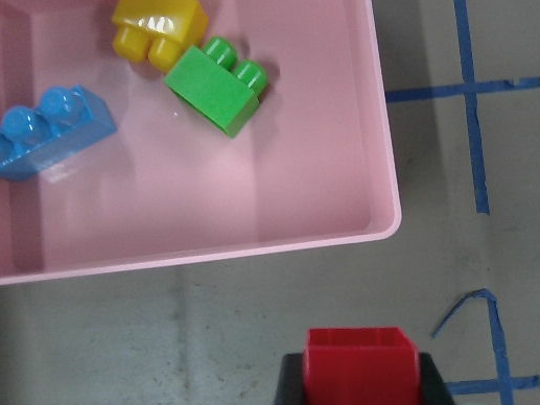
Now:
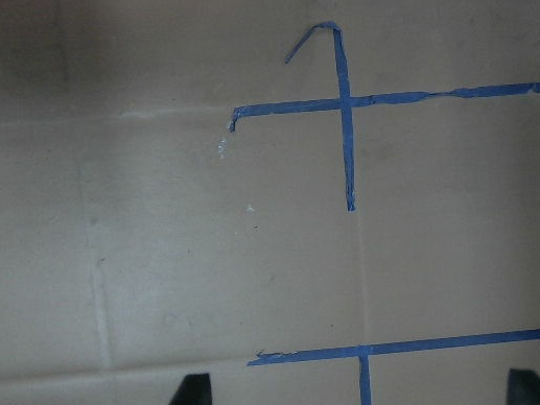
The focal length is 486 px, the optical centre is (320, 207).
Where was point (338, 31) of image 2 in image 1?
[494, 301]
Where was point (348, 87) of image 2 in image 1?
[507, 365]
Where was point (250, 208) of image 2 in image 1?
out of view
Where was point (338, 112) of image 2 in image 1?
[497, 395]
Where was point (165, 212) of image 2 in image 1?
out of view
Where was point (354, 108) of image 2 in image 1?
[516, 390]
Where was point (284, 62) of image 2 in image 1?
[430, 335]
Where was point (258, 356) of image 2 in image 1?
out of view
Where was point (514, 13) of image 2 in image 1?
out of view
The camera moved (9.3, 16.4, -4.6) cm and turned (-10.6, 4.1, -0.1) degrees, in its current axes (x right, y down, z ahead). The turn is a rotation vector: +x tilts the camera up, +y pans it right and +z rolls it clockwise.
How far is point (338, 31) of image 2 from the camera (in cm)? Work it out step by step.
In image 1: (494, 301)
Lens distortion: small
Without the rotation = (494, 301) rotated by (10.6, -4.1, 0.1) degrees = (453, 209)
Parallax in y = 209 - 31 = 178 px
Pixels from centre = 209 - 207 = 2 px
Depth = (focal length * move down - pixels from centre * move ahead) / parallax = (486 * 16.4 - 2 * (-4.6)) / 178 = (7970.4 - (-9.2)) / 178 = 7979.6 / 178 = 44.8 cm
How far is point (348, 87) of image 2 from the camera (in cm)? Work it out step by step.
In image 1: (507, 365)
Lens distortion: small
Without the rotation = (507, 365) rotated by (10.6, -4.1, 0.1) degrees = (461, 268)
Parallax in y = 268 - 87 = 181 px
Pixels from centre = 268 - 207 = 61 px
Depth = (focal length * move down - pixels from centre * move ahead) / parallax = (486 * 16.4 - 61 * (-4.6)) / 181 = (7970.4 - (-280.6)) / 181 = 8251 / 181 = 45.6 cm
